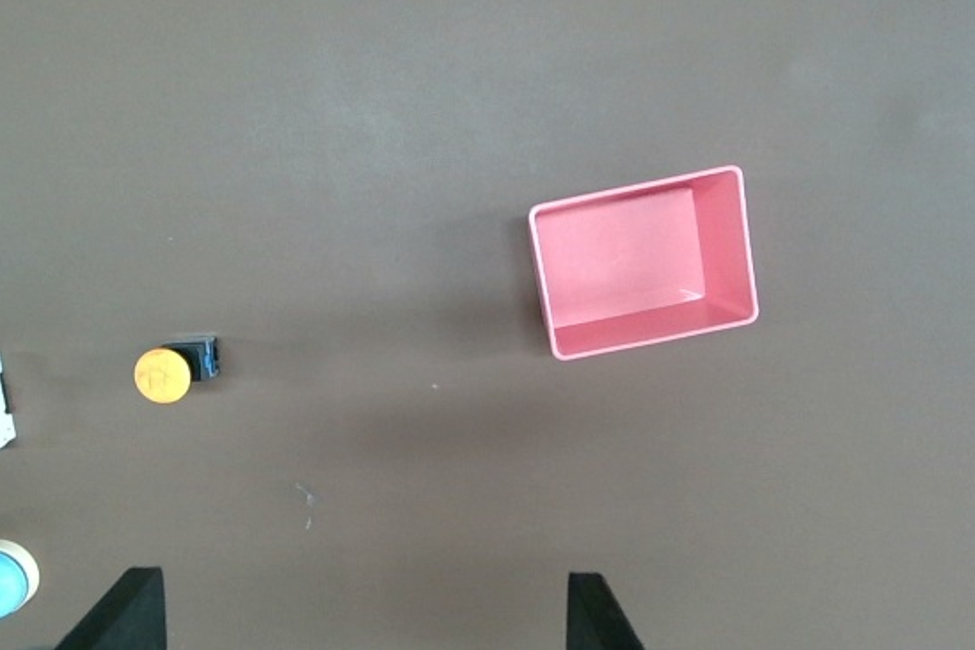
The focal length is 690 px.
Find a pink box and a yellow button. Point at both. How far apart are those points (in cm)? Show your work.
Pink box: pixel (645, 265), depth ≈ 53.2 cm
Yellow button: pixel (162, 377), depth ≈ 47.6 cm
Difference across the image ≈ 36.3 cm
Depth difference = 53.2 − 47.6 = 5.6 cm
Distance = √(difference across the image² + depth difference²) = √(36.3² + 5.6²) = 36.7 cm
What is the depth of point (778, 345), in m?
0.545
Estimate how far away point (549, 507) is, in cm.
57.1
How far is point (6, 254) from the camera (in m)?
0.538
